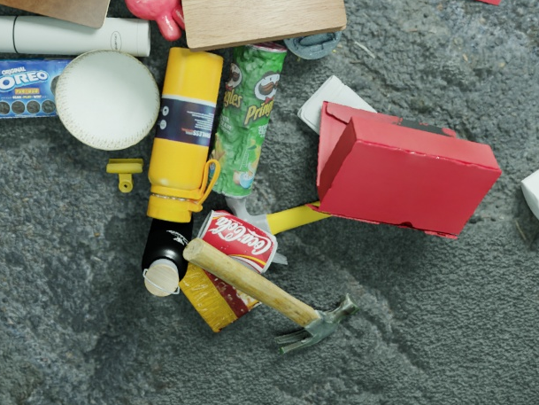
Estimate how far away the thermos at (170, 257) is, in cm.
110.3
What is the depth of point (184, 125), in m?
1.072
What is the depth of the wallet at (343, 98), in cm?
116.7
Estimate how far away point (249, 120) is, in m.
1.105
